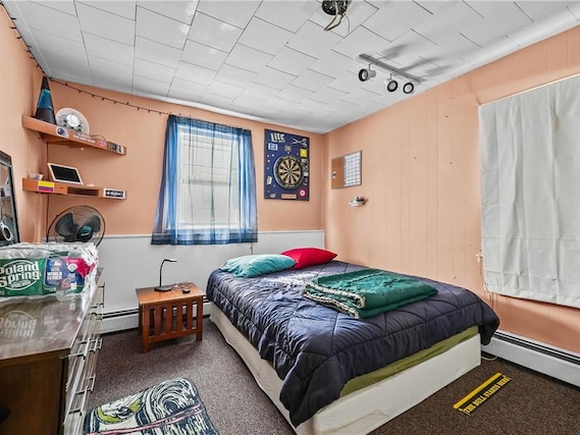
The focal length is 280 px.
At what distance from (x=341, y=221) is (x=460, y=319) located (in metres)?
2.33

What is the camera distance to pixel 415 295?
2002 millimetres

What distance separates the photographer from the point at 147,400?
75.0 inches

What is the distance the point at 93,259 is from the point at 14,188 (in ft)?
2.96

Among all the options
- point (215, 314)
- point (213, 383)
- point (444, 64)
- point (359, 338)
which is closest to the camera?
point (359, 338)

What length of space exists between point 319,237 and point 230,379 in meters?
2.71

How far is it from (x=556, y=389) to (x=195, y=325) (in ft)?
10.4

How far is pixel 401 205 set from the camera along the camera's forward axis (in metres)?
3.26

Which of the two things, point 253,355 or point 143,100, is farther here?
point 143,100

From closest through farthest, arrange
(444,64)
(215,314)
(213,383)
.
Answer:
(213,383), (444,64), (215,314)

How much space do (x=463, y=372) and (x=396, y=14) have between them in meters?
2.67

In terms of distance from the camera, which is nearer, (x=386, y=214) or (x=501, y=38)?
(x=501, y=38)

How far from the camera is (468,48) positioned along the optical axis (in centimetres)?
225

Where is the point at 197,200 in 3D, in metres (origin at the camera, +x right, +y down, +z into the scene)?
(-1.14, -0.21, 3.53)

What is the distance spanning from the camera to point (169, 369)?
2.29 metres

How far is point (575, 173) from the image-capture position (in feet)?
6.28

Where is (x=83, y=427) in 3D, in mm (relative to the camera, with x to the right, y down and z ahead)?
(-1105, 1127, 1557)

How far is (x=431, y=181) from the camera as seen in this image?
2.92 metres

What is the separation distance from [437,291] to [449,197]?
1.10 meters

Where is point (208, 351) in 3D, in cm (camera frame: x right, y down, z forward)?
(-73, 122, 257)

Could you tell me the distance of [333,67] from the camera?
2.60 metres

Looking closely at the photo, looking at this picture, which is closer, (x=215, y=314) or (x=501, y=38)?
(x=501, y=38)

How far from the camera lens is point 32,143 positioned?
98.5 inches
